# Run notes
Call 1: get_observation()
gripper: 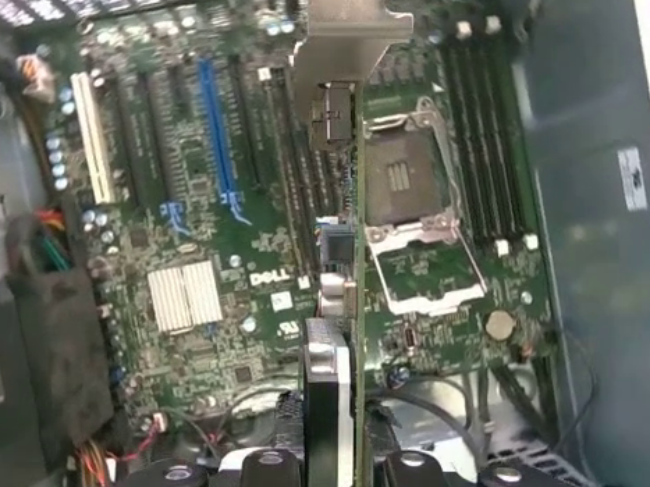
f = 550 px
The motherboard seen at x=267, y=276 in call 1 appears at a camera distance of thirty-seven centimetres.
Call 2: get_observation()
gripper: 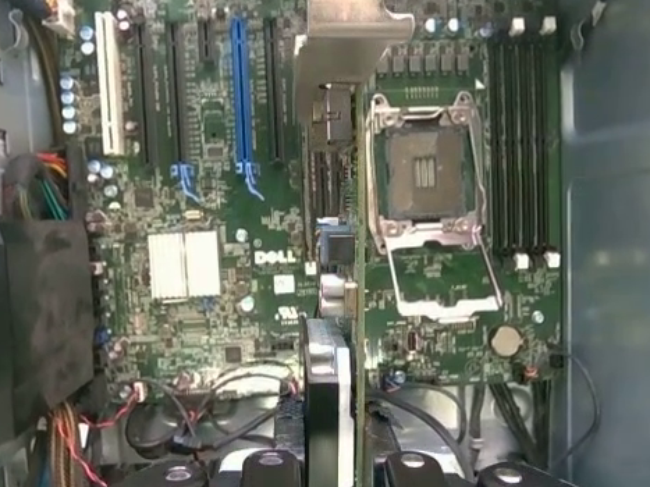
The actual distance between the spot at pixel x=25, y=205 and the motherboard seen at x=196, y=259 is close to eleven centimetres.
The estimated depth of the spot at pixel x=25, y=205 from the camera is twenty-eight centimetres.
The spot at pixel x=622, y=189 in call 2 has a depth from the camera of thirty centimetres.
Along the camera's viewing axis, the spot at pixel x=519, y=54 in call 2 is thirty-six centimetres out.
